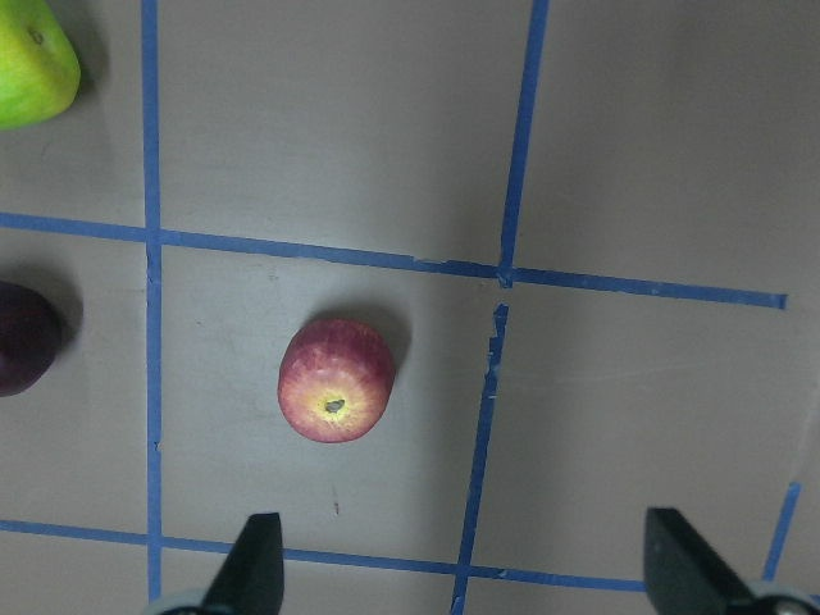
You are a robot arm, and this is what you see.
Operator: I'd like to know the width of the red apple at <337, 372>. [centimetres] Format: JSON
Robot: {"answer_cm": 7.0}
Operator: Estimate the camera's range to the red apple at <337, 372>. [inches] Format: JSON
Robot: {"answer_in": 14.1}
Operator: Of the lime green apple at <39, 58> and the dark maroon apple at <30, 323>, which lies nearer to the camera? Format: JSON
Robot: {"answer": "lime green apple"}
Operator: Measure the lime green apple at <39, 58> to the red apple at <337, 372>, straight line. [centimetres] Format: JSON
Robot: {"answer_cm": 24.0}
